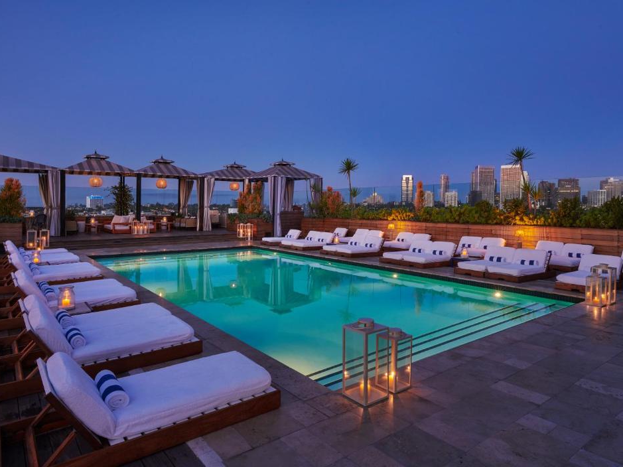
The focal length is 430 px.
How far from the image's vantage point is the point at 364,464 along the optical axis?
218cm

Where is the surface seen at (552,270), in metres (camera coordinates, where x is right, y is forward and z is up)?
(4.49, 8.15, -0.69)

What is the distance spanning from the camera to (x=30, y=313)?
9.97ft

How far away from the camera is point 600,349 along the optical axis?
3.97 meters

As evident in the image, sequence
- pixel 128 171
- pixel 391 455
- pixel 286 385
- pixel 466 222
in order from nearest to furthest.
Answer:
pixel 391 455 → pixel 286 385 → pixel 466 222 → pixel 128 171

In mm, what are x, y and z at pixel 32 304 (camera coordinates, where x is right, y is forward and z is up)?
(-2082, 3191, -526)

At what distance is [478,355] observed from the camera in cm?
382

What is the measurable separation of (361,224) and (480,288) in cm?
572

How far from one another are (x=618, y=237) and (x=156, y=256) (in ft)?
33.0

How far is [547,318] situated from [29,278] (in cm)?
573

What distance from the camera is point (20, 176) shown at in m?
15.0

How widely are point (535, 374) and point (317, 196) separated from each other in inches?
494

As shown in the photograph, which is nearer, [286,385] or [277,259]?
[286,385]

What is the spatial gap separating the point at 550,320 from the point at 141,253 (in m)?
9.17

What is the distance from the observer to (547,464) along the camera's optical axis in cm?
221

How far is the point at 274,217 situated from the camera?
49.1ft

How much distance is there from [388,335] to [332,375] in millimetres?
1207

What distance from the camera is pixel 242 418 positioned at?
2605 millimetres

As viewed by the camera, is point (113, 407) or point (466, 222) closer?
point (113, 407)

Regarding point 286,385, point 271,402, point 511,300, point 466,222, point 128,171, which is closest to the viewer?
point 271,402

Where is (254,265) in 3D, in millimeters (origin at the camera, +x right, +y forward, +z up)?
(-1364, 10307, -751)

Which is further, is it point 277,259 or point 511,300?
point 277,259

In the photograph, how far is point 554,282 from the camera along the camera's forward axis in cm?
743
